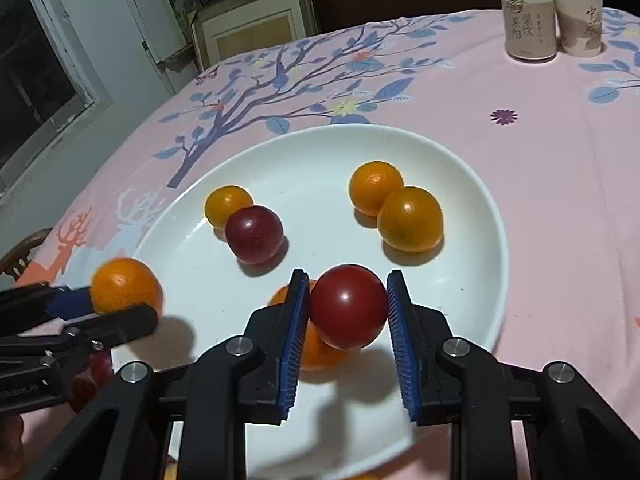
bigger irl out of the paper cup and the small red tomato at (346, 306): the paper cup
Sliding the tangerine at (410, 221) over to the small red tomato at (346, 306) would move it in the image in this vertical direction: down.
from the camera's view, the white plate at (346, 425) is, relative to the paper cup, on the left.
